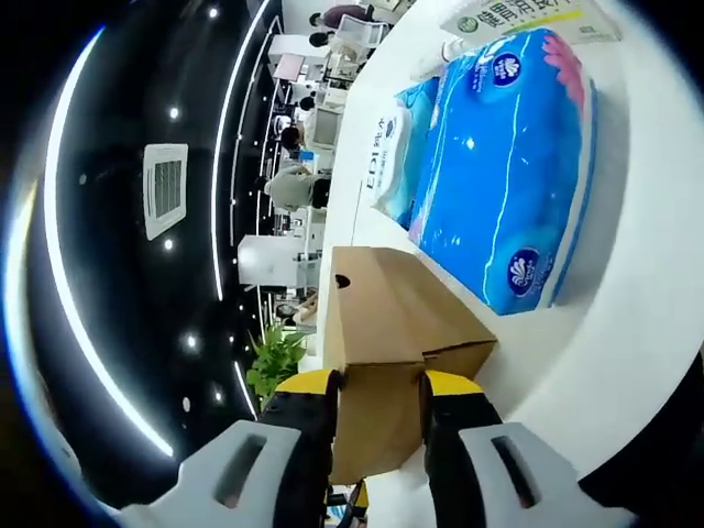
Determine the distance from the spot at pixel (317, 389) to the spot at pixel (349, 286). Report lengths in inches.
3.5 inches
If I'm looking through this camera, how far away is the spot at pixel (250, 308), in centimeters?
550.4 centimeters
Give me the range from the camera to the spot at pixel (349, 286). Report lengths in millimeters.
167 millimeters
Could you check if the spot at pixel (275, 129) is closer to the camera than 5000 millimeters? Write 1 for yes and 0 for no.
1
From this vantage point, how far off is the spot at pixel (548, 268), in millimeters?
72 millimeters
